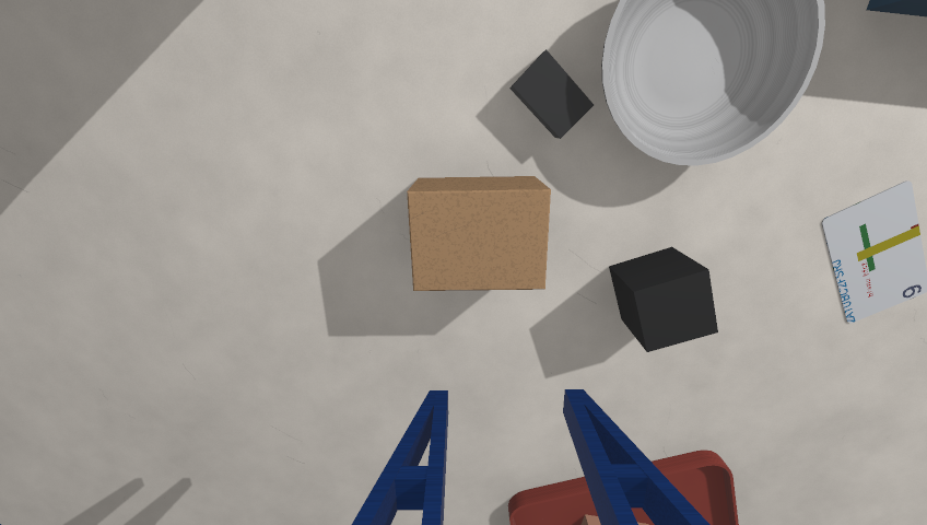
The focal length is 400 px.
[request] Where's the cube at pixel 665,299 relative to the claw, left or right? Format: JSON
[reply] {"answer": "right"}
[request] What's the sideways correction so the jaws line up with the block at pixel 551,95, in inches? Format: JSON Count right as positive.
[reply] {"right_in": 1.5}
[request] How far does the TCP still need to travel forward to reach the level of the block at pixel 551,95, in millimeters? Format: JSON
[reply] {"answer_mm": 155}
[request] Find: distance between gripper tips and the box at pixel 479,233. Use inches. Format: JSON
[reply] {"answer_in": 4.7}
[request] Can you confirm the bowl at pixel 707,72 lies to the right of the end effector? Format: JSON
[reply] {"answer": true}
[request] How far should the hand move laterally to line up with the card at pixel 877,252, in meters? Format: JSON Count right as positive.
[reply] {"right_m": 0.263}
